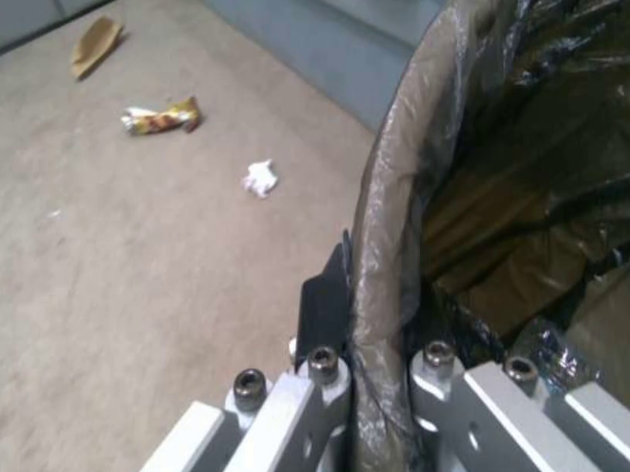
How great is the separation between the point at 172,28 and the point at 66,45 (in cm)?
38.8

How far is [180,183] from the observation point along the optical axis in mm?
805

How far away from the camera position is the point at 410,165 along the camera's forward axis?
117 mm

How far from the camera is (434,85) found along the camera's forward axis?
122 millimetres

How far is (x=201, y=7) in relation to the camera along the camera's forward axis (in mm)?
1319

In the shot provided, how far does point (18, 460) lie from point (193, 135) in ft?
1.86

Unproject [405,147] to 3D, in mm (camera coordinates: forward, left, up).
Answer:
(118, -28, 20)

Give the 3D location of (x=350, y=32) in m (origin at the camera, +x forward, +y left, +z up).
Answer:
(0.706, -0.065, 0.279)

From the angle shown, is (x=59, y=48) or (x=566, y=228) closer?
(x=566, y=228)

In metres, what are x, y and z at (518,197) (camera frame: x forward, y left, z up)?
(0.189, -0.103, 0.014)

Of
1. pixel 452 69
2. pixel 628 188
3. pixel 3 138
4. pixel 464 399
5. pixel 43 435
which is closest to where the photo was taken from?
pixel 464 399

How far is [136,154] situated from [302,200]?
43.4 centimetres

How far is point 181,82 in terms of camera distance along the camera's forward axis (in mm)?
1046

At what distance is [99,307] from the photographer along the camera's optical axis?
2.151 feet

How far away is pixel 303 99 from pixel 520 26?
78.8 centimetres

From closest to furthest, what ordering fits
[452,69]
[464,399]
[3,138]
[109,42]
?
[464,399] < [452,69] < [3,138] < [109,42]

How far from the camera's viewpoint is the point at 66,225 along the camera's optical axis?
0.79 meters

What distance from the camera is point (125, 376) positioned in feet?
1.85

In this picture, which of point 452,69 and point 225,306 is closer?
point 452,69

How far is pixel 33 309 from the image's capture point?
0.68m

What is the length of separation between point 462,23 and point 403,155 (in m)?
0.04

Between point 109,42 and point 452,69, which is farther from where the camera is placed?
point 109,42

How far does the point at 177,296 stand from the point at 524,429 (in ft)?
2.05
